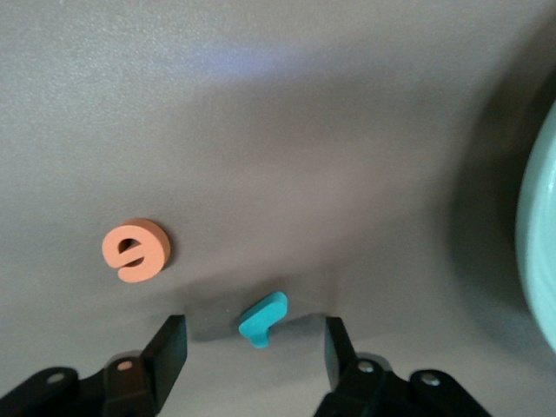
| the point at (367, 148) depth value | 13.1 centimeters |
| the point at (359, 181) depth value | 13.5 centimeters |
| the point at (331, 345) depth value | 13.4 centimeters |
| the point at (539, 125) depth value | 12.7 centimeters |
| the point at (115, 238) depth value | 13.8 centimeters |
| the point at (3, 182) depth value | 13.6 centimeters |
